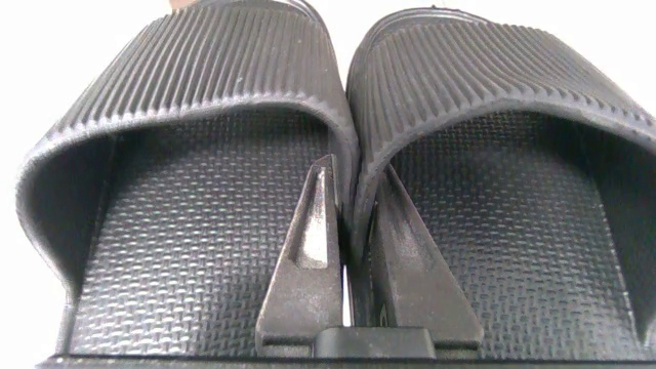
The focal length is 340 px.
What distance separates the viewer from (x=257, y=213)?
0.136m

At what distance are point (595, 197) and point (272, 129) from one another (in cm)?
14.8

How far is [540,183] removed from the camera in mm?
151

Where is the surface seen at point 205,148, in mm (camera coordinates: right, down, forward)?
(-55, -16, 152)

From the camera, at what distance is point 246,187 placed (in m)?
0.144

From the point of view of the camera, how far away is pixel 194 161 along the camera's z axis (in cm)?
14.9

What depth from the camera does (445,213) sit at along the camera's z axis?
14.2 centimetres

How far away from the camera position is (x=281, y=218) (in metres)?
0.135

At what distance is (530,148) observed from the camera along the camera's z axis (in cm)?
15.9

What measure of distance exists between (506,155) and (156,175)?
0.520 ft

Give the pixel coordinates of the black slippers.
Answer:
(205, 103)

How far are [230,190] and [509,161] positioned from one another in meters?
0.128

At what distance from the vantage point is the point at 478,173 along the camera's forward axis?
15.2cm

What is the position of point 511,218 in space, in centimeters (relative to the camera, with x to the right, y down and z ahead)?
(8.0, 1.5, 14.3)

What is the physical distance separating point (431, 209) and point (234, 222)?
0.268ft
